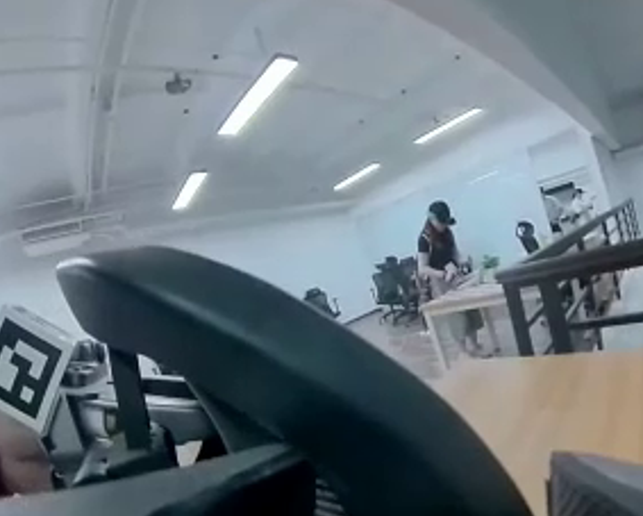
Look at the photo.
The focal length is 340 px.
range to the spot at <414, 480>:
0.3 feet.
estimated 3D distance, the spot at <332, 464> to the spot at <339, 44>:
17.3 feet.
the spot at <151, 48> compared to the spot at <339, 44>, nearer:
The spot at <151, 48>.
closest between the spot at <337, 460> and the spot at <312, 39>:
The spot at <337, 460>.
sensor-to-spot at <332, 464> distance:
0.3 feet.
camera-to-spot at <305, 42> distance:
14.1 feet.
